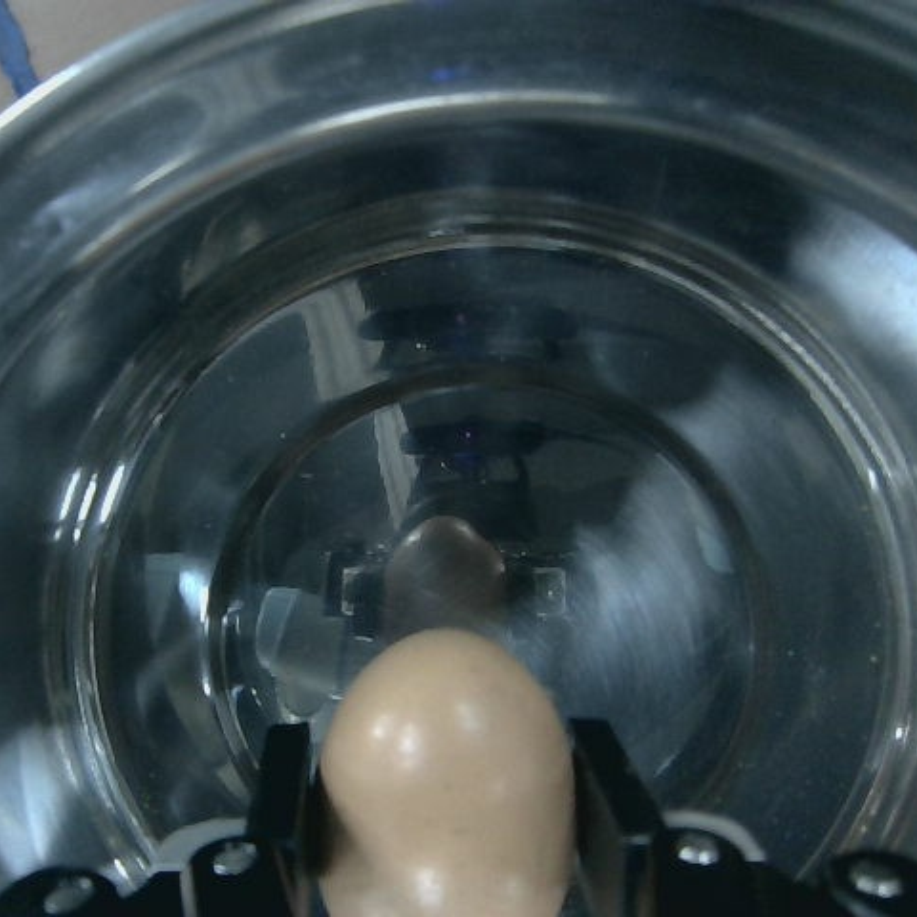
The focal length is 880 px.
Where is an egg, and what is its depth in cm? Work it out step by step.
Location: (446, 753)
Edge pixels: (319, 772), (572, 772)
Apparent span = 572 - 319 = 253 px
Real span: about 4.0 cm
Distance = focal length * real span / apparent span = 880 * 4.0 / 253 = 13.9 cm
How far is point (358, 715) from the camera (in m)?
0.140
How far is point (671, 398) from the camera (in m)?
0.184
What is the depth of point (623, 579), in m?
0.201
